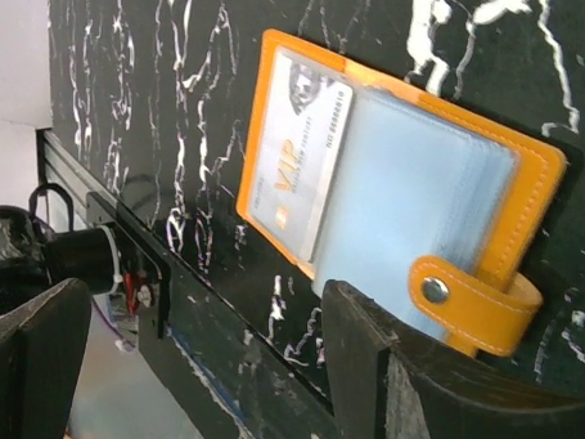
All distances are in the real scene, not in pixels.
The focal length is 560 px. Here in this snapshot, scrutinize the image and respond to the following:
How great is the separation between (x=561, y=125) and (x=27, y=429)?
0.538 ft

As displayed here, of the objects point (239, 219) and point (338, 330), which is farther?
point (239, 219)

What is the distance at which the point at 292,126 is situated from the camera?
0.870 ft

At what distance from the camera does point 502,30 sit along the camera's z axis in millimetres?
186

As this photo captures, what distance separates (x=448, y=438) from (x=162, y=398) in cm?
45.0

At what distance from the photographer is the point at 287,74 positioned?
0.865ft

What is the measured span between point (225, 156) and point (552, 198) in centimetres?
20.0

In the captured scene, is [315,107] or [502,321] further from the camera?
[315,107]

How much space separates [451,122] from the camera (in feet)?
0.643

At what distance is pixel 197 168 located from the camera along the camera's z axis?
371 millimetres

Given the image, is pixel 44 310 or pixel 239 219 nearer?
pixel 44 310

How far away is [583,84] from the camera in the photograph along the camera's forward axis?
16.9 cm

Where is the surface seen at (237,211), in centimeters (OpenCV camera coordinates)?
(-3.3, -0.4, 31.8)

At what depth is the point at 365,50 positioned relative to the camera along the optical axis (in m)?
0.235

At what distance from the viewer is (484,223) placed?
0.189 meters

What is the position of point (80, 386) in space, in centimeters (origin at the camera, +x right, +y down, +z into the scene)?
(-29.2, 23.0, 73.5)

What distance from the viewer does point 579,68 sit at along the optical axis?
0.169m

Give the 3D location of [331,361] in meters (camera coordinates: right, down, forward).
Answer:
(0.009, 0.034, 0.135)

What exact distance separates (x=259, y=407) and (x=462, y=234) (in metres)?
0.202

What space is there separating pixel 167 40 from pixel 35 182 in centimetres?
45.5

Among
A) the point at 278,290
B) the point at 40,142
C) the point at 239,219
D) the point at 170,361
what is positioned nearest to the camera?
the point at 278,290

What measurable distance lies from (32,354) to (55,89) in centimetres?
62.9

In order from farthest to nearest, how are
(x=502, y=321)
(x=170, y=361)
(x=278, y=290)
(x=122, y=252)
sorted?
(x=122, y=252), (x=170, y=361), (x=278, y=290), (x=502, y=321)
